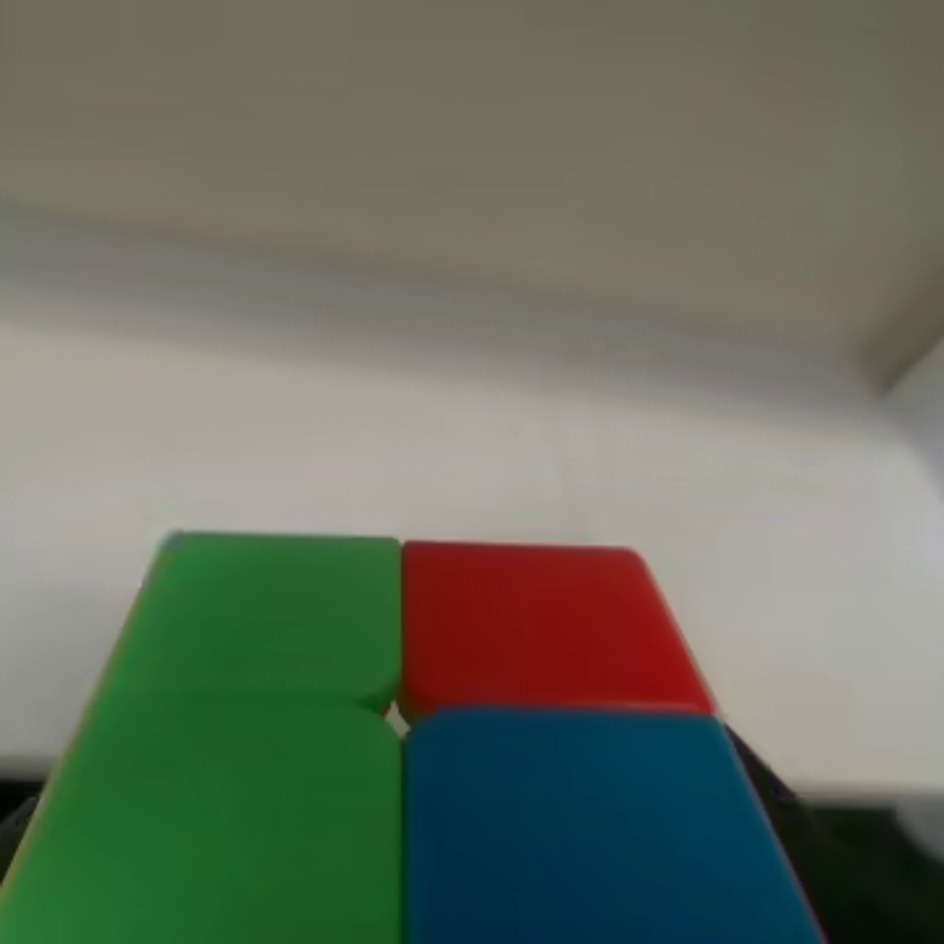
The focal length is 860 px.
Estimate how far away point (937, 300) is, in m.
0.364
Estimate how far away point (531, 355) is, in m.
0.340
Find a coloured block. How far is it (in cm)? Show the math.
Position in the image: (588, 829)
Edge pixels: (407, 825), (766, 825)
Span in the image = 766 - 407 = 359 px
Real span: about 2.7 cm
Depth = focal length * real span / span in the image = 860 * 2.7 / 359 = 6.5 cm
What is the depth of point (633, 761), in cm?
6.8
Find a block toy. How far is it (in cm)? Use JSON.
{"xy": [250, 824], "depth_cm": 6.4}
